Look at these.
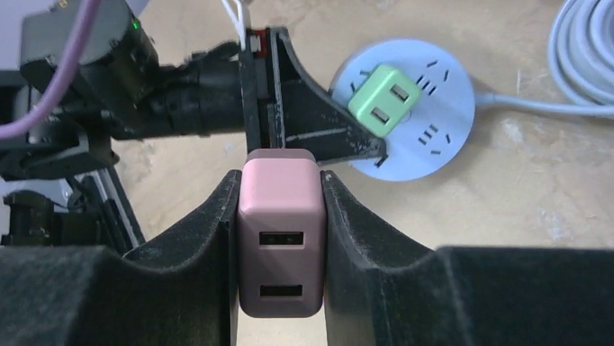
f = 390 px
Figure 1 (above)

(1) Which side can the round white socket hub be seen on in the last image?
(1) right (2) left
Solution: (1) right
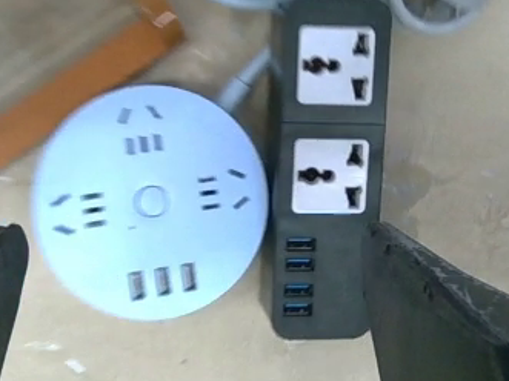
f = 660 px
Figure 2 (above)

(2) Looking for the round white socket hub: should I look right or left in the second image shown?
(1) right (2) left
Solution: (2) left
